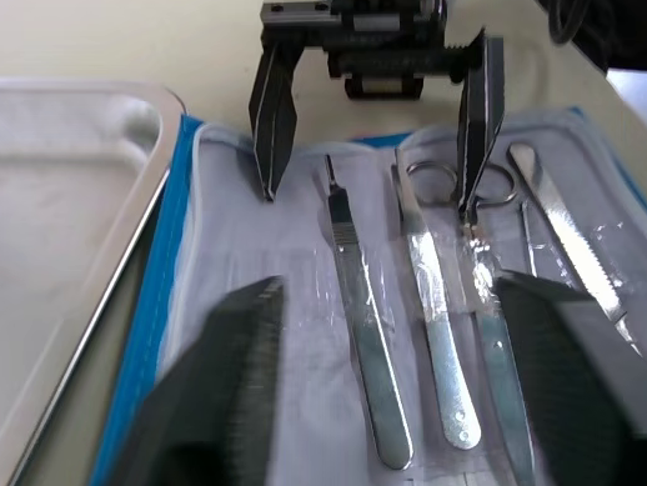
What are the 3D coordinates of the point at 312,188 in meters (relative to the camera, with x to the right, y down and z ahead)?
(-0.004, -0.023, 0.205)

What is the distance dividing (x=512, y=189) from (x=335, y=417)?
0.115m

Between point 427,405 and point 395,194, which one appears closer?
point 427,405

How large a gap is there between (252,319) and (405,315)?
9.5cm

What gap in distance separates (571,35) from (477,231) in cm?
14.4

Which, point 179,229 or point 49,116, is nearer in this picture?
point 179,229

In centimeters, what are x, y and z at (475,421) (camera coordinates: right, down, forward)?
(4.3, 5.1, 13.7)

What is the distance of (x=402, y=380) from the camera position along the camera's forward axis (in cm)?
14.9

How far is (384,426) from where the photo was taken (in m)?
0.136

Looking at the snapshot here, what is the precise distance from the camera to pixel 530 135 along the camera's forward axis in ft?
0.704

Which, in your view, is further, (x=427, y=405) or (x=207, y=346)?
(x=427, y=405)

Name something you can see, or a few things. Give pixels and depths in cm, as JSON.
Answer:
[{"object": "open blue pack", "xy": [156, 317], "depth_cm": 15.2}]

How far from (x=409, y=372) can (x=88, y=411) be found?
0.099 meters

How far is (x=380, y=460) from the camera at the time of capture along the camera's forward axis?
0.446 ft

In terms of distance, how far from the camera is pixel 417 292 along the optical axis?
168 mm

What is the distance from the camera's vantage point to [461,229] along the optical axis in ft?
0.606

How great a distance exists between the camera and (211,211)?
0.193 m

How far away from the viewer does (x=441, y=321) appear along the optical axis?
0.158 m
